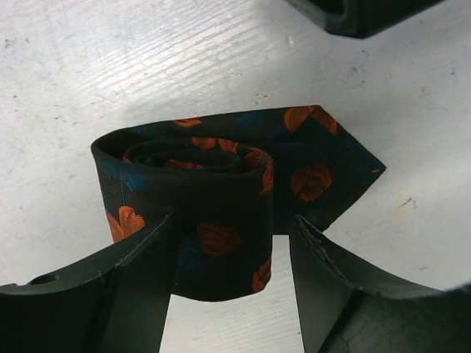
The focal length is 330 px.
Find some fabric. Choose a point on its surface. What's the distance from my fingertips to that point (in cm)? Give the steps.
Where the fingertips would meet: at (234, 220), depth ≈ 14.9 cm
Fabric: at (261, 186), depth ≈ 13.9 cm
Forward = object depth - fingertip depth = 13.9 - 14.9 = -1.0 cm
Right of the fingertips ≈ 1.2 cm
Down from the fingertips ≈ -1.5 cm
Distance = sqrt(forward^2 + right^2 + down^2) = sqrt((-1.0)^2 + 1.2^2 + (-1.5)^2) = 2.2 cm
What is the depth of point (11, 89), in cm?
18.8
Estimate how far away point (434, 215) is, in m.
0.197
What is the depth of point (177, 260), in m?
0.144
